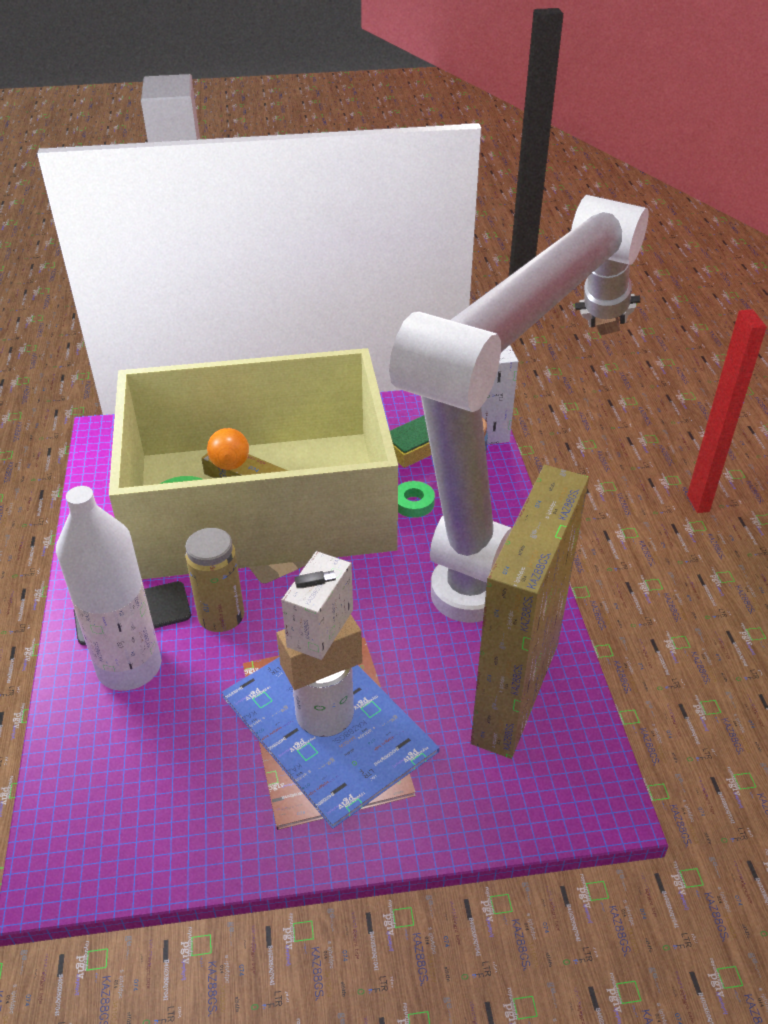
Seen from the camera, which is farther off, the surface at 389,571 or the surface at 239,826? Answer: the surface at 389,571
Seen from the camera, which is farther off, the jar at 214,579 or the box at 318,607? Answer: the jar
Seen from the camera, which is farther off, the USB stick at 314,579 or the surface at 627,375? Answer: the surface at 627,375
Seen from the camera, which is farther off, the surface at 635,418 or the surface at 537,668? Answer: the surface at 635,418
